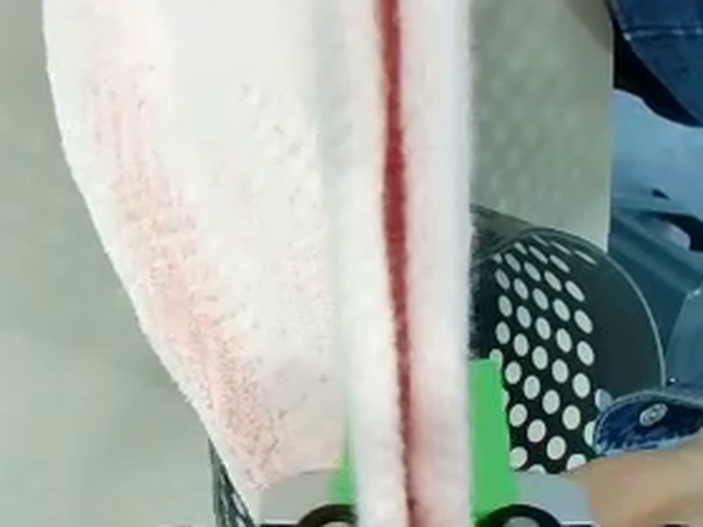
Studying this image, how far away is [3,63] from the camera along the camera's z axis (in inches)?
19.41

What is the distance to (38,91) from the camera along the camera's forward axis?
0.504m

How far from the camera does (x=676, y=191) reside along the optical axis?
182.0cm

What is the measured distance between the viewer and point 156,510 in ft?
2.052

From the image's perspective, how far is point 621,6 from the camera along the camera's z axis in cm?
57.6

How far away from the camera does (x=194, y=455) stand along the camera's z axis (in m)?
0.619

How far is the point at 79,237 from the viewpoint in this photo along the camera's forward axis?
542 millimetres

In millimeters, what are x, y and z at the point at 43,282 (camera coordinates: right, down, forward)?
(-191, 14, 545)

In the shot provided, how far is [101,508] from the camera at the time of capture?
610 millimetres

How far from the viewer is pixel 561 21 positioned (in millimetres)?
594

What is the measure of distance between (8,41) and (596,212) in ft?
1.395

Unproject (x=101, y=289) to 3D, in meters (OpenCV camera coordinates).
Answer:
(-0.157, 0.018, 0.558)

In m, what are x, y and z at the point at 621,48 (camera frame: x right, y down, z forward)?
(0.193, -0.152, 0.618)

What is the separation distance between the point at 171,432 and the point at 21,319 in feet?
0.429
